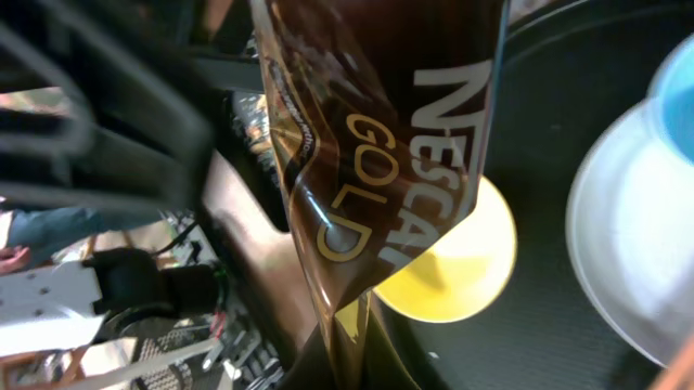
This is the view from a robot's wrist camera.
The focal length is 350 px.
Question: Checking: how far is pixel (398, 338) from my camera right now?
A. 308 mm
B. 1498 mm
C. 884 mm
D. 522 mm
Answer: A. 308 mm

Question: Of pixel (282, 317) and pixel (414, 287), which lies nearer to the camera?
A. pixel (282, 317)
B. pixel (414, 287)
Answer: B. pixel (414, 287)

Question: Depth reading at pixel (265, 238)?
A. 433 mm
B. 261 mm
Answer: A. 433 mm

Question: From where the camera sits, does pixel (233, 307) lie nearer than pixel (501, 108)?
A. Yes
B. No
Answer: B. No

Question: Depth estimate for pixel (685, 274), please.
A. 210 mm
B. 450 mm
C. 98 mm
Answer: A. 210 mm

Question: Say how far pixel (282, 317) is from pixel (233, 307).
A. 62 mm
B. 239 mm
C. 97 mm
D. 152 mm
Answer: A. 62 mm

